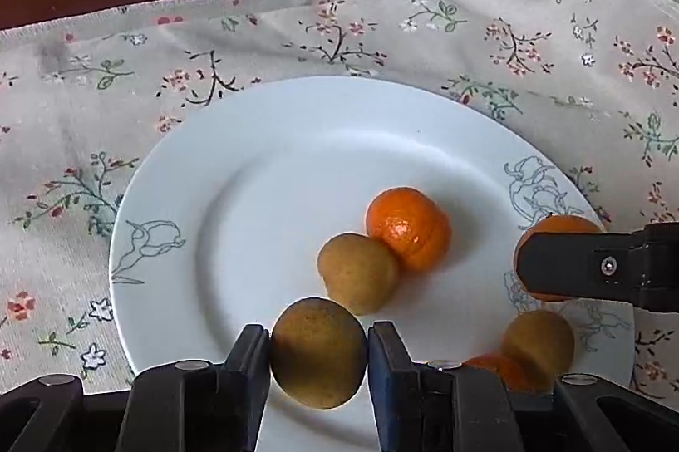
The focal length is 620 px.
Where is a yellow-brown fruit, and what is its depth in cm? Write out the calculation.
Location: (319, 353)
Endpoints: (318, 298), (318, 409)
Span in pixels = 409 - 298 = 111 px
Actual span ≈ 2.7 cm
Depth = focal length * actual span / span in pixels = 620 * 2.7 / 111 = 15.1 cm
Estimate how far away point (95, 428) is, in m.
0.09
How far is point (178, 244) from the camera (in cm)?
21.7
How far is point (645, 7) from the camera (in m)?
0.29
